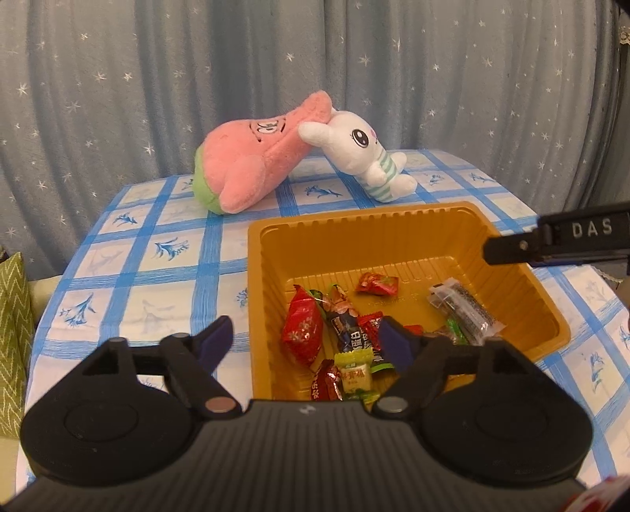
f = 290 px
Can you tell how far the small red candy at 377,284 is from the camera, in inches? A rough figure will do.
Around 12 inches.
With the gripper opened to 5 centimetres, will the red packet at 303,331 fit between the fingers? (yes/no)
Yes.
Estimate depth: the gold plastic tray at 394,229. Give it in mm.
Around 315 millimetres.
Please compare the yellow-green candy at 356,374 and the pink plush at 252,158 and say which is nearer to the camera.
The yellow-green candy.
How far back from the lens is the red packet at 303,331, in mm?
Around 225 millimetres.
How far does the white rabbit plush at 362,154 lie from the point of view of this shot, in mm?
Around 382 millimetres.
